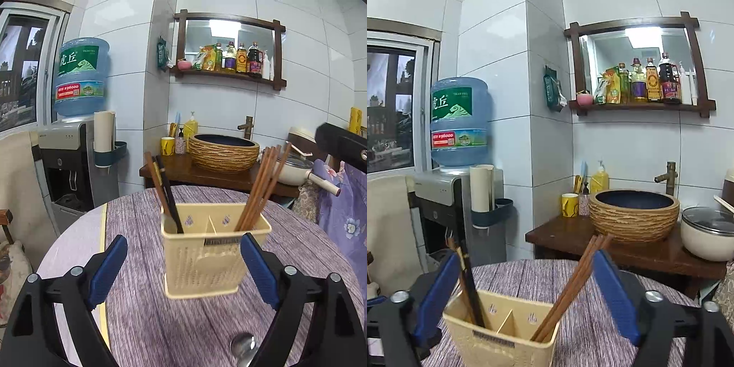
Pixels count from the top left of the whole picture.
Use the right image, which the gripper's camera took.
Q: I'd like the distance from the camera to the woven basin located at (634, 217).
A: Around 68.9 cm.
Q: Between the surface at (489, 321) and the surface at (523, 169), which is at greater depth?
A: the surface at (523, 169)
Q: Need depth of the cream two-compartment utensil caddy located at (504, 354) from the camera.
A: The cream two-compartment utensil caddy located at (504, 354) sits about 19.7 cm away.
Q: Is the surface at (477, 322) out past 20 cm from the camera?
A: Yep.
Q: How far are the black chopstick located at (469, 285) and the surface at (490, 217) from each other?
A: I'd say 54.7 cm.
Q: If you measured from the camera, how much farther would the surface at (540, 182) be than the black chopstick located at (469, 285)?
A: Just about 70.4 cm.
